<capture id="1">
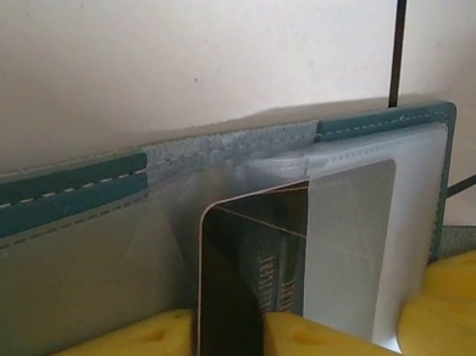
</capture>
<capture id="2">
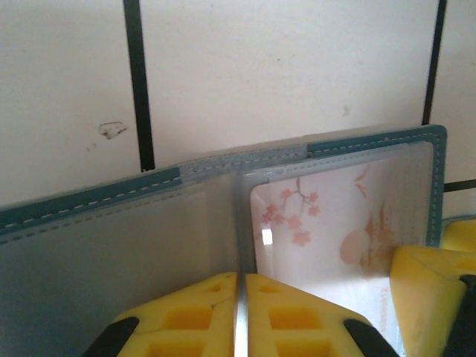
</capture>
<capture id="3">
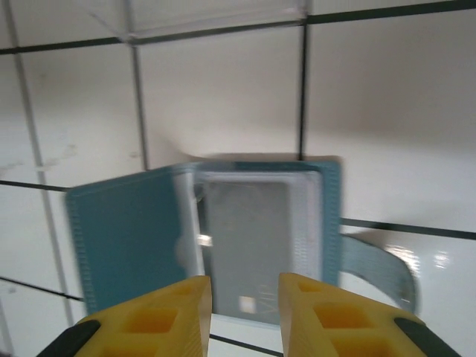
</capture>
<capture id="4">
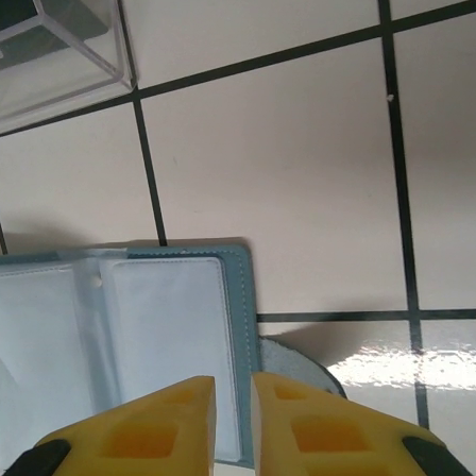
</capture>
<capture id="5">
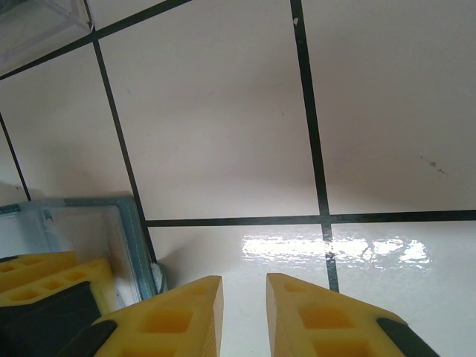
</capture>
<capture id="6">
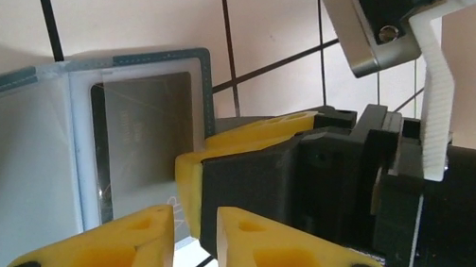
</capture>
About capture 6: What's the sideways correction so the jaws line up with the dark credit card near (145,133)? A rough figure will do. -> The side-to-side move that centers the gripper on the dark credit card near (145,133) is 2 cm left.
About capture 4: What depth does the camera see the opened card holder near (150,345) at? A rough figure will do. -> The estimated depth of the opened card holder near (150,345) from the camera is 20 cm.
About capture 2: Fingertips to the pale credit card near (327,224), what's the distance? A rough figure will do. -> The gap between the jaw tips and the pale credit card near (327,224) is about 4 cm.
